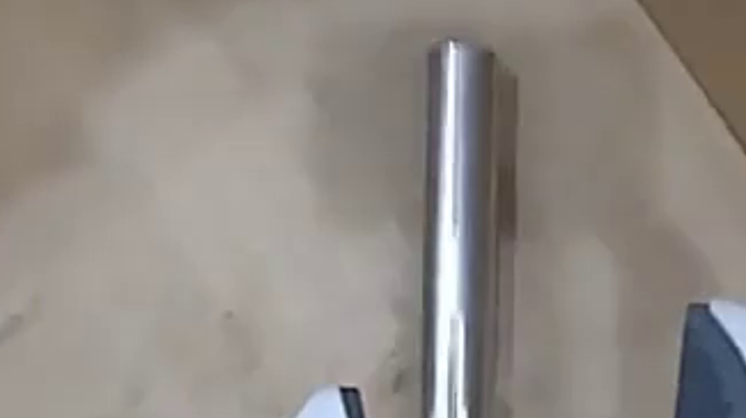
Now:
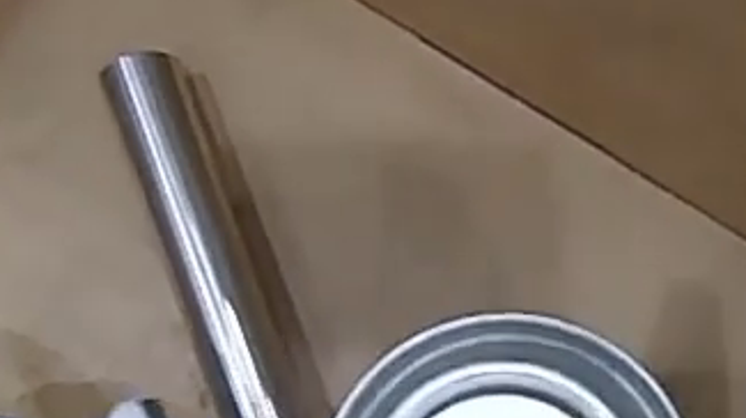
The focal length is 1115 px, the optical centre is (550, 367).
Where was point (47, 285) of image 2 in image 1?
[296, 220]
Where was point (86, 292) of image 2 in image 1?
[329, 242]
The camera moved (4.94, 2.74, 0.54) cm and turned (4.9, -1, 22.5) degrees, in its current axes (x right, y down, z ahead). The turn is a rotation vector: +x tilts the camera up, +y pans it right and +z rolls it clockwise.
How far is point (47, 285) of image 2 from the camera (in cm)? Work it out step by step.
Same point in image 1: (296, 220)
Lens distortion: small
Without the rotation = (296, 220) rotated by (-4.9, 1, -22.5) degrees = (299, 418)
Disparity in x = 299 - 47 = 252 px
Pixels from centre = 299 - 550 = -251 px
Depth = (focal length * move right - pixels from centre * move ahead) / disparity = (1115 * 4.94 - (-251) * 0.54) / 252 = (5508.1 - (-135.54)) / 252 = 5643.64 / 252 = 22.4 cm
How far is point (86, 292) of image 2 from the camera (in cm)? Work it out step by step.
Same point in image 1: (329, 242)
Lens distortion: small
Without the rotation = (329, 242) rotated by (-4.9, 1, -22.5) degrees = (337, 425)
Disparity in x = 337 - 86 = 251 px
Pixels from centre = 337 - 550 = -213 px
Depth = (focal length * move right - pixels from centre * move ahead) / disparity = (1115 * 4.94 - (-213) * 0.54) / 251 = (5508.1 - (-115.02)) / 251 = 5623.12 / 251 = 22.4 cm
